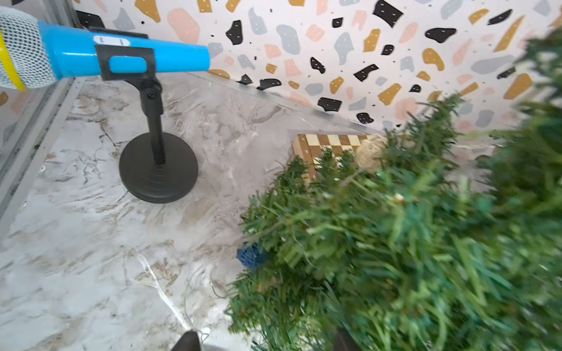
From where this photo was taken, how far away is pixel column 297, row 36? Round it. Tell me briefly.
The camera is 49 cm from pixel column 297, row 36.

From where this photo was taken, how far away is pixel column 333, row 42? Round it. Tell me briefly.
Close to 50 cm.

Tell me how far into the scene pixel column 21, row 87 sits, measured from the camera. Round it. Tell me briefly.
It's roughly 19 cm from the lens.

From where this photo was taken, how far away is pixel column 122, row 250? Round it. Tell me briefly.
Pixel column 122, row 250 sits about 32 cm away.

